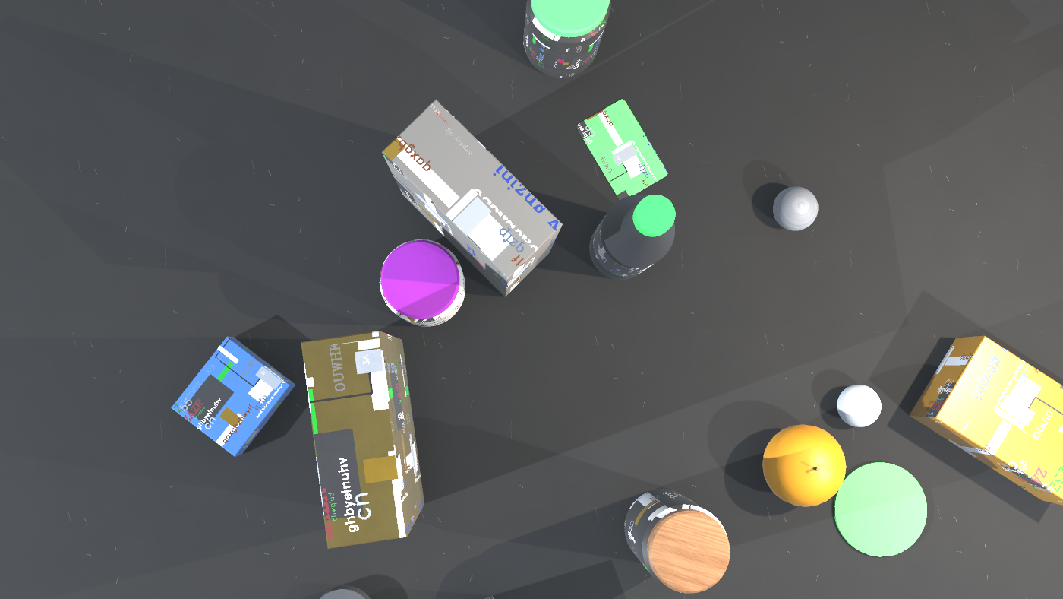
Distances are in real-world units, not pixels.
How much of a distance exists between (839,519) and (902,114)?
1.297 feet

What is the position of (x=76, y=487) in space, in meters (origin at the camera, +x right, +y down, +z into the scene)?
(-0.423, 0.174, 1.042)

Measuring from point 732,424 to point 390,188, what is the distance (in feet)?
1.30

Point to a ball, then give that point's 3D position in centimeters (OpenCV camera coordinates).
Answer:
[859,405], at (30.2, 9.8, 103.3)

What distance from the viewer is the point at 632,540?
3.241 feet

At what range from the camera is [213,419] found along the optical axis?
1023 mm

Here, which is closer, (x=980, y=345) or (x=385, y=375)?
(x=385, y=375)

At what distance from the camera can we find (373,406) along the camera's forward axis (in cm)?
84.2

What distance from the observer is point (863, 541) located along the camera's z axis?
3.478ft

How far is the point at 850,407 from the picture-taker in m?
1.04

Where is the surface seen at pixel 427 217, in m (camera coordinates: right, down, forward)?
(-0.096, -0.076, 1.035)

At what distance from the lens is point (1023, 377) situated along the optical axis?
1.01 meters

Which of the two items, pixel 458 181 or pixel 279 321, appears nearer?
pixel 458 181

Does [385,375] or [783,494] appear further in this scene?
[783,494]

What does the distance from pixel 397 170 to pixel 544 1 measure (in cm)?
20.0

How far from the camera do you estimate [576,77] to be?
42.68 inches

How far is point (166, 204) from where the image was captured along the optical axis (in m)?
1.06

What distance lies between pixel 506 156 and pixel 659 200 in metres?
0.27
